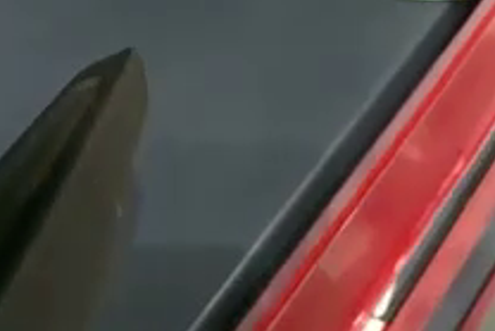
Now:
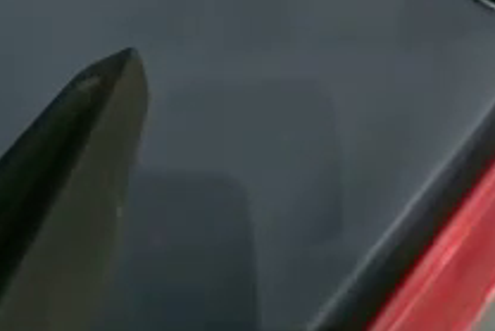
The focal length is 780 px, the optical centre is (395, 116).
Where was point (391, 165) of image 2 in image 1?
[293, 138]
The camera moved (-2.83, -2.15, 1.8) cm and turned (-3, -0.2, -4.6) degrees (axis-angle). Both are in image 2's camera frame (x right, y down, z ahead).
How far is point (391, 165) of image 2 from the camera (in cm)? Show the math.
Same point in image 1: (293, 138)
Lens distortion: small
Without the rotation = (293, 138) rotated by (3, 0.2, 4.6) degrees = (296, 89)
Parallax in x = 296 - 391 = -95 px
Pixels from centre = 296 - 395 = -99 px
Depth = (focal length * move right - pixels from centre * move ahead) / parallax = (780 * (-2.83) - (-99) * 1.8) / (-95) = (-2207.4 - (-178.2)) / (-95) = -2029.2 / (-95) = 21.4 cm
